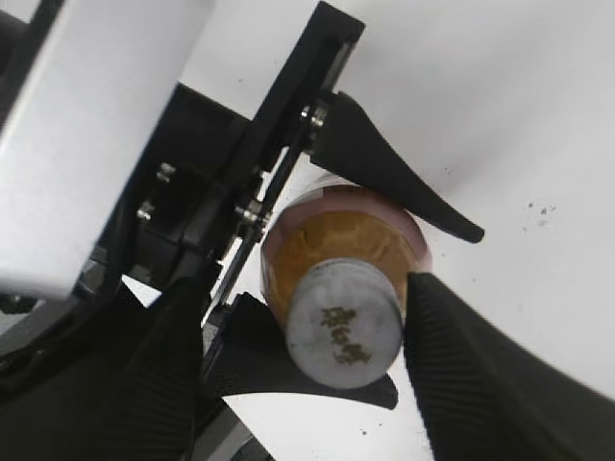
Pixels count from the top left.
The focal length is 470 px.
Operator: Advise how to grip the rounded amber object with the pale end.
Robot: Close the jaws slowly and evenly on its sides, using light force so that the rounded surface does not slip or get crushed.
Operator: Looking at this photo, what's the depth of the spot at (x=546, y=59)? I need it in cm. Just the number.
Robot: 30.2
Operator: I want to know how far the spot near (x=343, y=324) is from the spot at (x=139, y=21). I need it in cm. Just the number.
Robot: 7.5
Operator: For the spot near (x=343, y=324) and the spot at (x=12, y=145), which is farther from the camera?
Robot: spot near (x=343, y=324)
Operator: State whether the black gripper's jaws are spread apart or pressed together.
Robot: The jaws are spread apart, with an amber and pale object between them.
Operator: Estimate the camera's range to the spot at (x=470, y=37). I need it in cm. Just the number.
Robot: 30.5
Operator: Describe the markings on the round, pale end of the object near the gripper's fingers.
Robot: It has small, irregular brownish patches on its pale surface.
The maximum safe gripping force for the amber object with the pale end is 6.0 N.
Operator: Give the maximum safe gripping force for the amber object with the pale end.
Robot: 6.0 N
